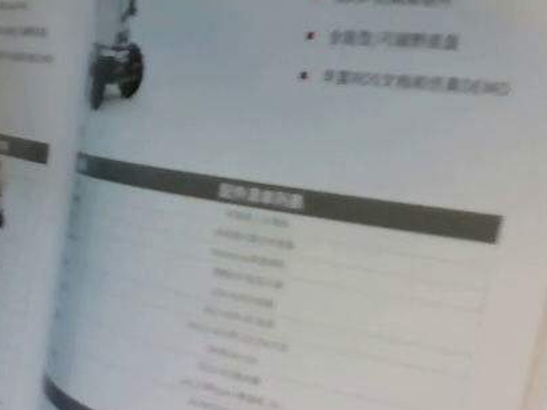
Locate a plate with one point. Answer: Plate not visible.
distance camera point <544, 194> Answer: ~23.2 centimetres.
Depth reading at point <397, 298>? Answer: ~24.7 centimetres.
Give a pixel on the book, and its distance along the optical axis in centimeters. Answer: <298, 260>, 26.1 centimetres
